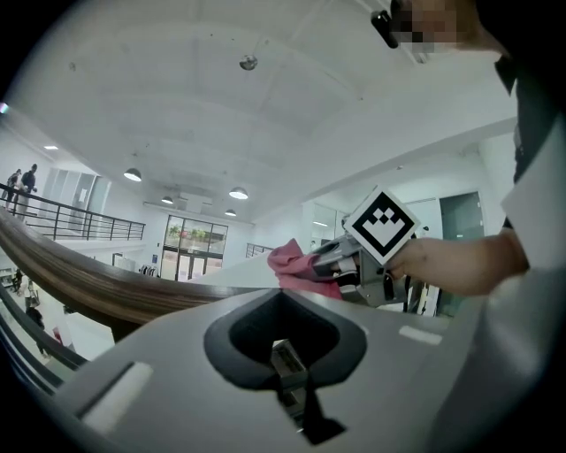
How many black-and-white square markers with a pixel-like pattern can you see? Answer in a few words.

Just one marker

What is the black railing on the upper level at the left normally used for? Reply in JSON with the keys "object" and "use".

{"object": "railing", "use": "keeping people from falling off the edge"}

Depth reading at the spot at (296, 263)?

From where the picture was taken, the spot at (296, 263) is about 0.21m away.

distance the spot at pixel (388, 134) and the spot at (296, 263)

The direct distance between the spot at pixel (388, 134) and the spot at (296, 263) works out to 1.84m.

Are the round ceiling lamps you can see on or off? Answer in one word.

On

